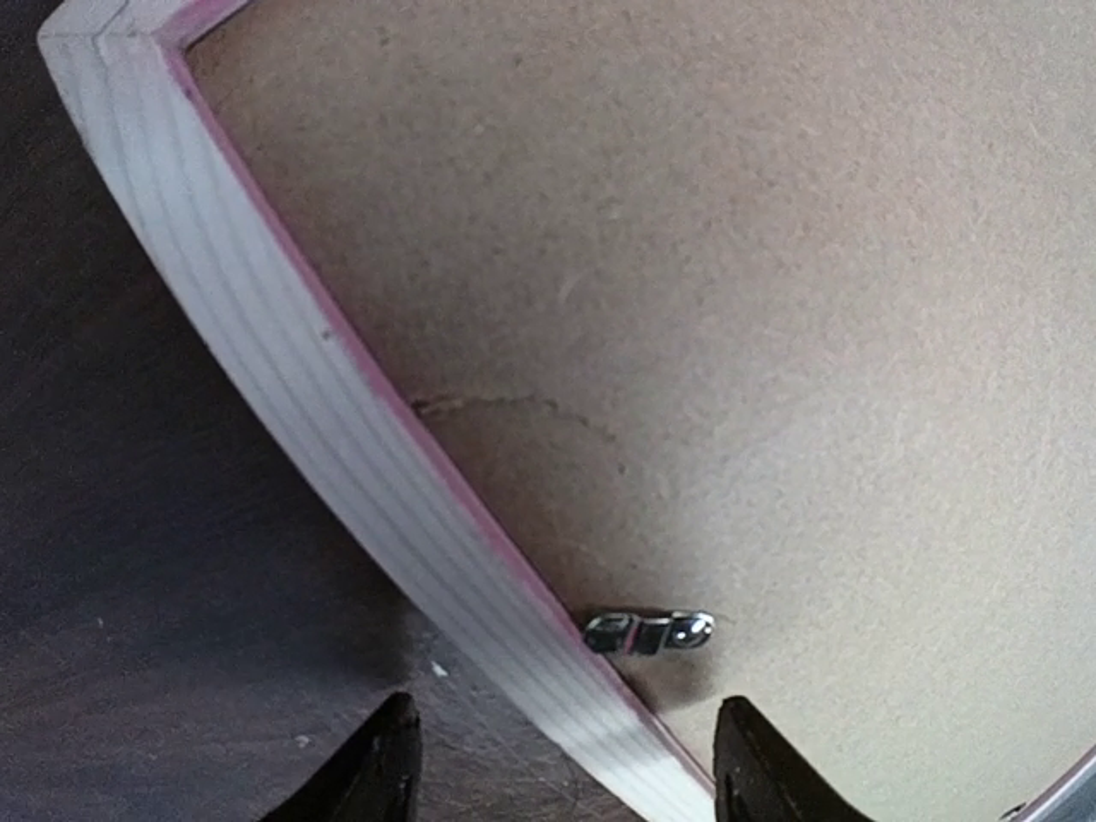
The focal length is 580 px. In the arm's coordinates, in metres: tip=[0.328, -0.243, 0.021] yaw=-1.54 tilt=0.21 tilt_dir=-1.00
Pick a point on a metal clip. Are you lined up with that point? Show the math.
Metal clip: at (613, 632)
Going straight down, the gripper lands at: (558, 686)
Gap right in the picture ≈ 0.010 m
Gap up in the picture ≈ 0.014 m
Picture right, in the arm's axes = (cos(yaw), sin(yaw)) = (cos(-1.54), sin(-1.54)) = (0.031, -1.000)
Picture up, in the arm's axes = (-sin(yaw), cos(yaw)) = (1.000, 0.031)
Move = gap right × picture right + gap up × picture up = 0.010 × (0.031, -1.000) + 0.014 × (1.000, 0.031) = (0.014, -0.010) m
New position = tip + move = (0.328, -0.243) + (0.014, -0.010) = (0.342, -0.253) m
Distance to move = √(0.014² + (-0.010)²) = 0.017 m
Lined up (within 0.02 m)? 0.017 < 0.02, so yes
